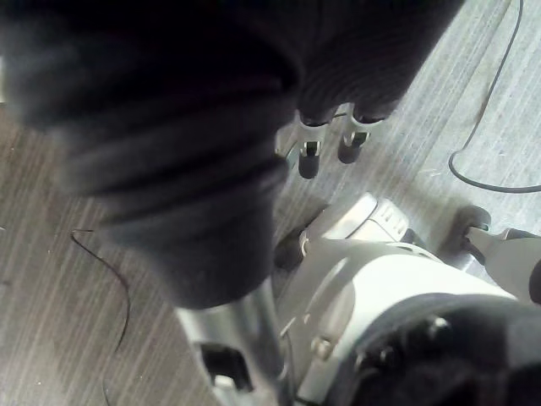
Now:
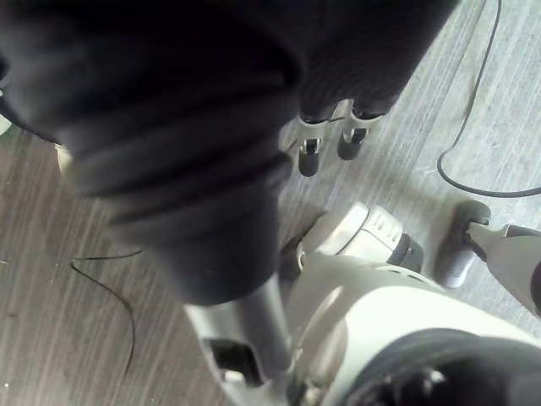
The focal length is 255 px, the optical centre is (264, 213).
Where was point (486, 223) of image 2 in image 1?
[486, 229]
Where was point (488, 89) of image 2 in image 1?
[500, 97]
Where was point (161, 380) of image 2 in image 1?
[152, 358]
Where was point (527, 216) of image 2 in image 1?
[527, 226]
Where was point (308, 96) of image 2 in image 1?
on the gripper
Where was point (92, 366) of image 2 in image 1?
[83, 339]
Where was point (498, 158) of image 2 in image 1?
[504, 166]
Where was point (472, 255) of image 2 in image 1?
[471, 259]
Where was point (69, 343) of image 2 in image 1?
[62, 315]
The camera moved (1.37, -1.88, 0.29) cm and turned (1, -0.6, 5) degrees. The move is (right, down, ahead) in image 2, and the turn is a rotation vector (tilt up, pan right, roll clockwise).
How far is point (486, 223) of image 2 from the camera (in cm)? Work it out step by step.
Same point in image 1: (486, 229)
Lens distortion: small
With the camera's turn undone = (486, 229) rotated by (-1, 0.6, -5) degrees = (492, 214)
Shift in y = 214 - 223 = -9 px, too small to triangulate
Depth ~ 56.3 cm
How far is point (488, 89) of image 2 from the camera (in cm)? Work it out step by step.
Same point in image 1: (500, 97)
Lens distortion: small
With the camera's turn undone = (500, 97) rotated by (-1, 0.6, -5) degrees = (492, 81)
Shift in y = 81 - 89 = -8 px, too small to triangulate
Depth ~ 53.9 cm
